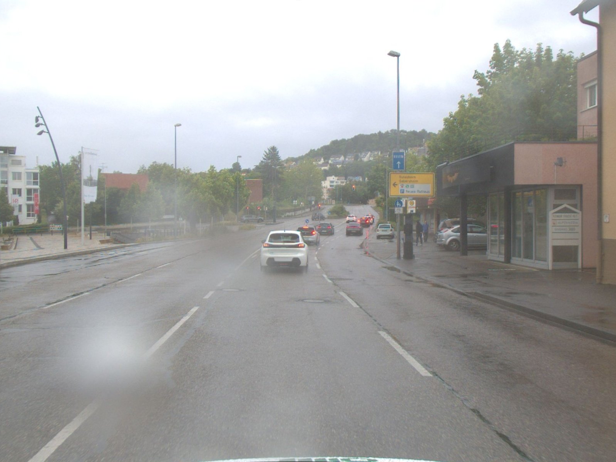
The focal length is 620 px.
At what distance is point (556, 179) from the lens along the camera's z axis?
72.5 ft

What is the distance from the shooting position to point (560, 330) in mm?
9901

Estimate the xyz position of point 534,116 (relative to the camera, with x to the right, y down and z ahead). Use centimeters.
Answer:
(1241, -598, 3424)

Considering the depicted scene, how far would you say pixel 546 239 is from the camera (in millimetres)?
22820

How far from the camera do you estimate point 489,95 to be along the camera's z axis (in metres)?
37.7

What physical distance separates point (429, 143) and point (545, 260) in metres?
27.6

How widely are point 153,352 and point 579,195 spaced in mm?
18792

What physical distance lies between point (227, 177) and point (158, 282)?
5772 cm

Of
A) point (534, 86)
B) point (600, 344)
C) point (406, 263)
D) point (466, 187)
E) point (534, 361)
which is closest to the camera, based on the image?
point (534, 361)

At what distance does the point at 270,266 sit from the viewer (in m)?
21.9

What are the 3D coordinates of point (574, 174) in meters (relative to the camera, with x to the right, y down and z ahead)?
(9.41, -1.91, 22.12)

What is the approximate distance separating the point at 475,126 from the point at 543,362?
33.1 m

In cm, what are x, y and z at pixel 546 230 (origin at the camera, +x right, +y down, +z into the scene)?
(866, -3, 2280)

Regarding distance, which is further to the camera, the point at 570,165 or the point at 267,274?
the point at 570,165

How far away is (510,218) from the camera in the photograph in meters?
25.9

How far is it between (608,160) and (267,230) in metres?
10.8

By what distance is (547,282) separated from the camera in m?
17.2

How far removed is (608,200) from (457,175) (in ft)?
36.4

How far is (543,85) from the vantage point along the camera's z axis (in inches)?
1346

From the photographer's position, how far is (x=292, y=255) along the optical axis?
21.3 meters

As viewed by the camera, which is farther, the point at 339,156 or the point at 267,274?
the point at 339,156

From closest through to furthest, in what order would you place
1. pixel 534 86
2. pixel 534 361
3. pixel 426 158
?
pixel 534 361 → pixel 534 86 → pixel 426 158

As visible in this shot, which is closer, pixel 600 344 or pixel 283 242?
pixel 600 344
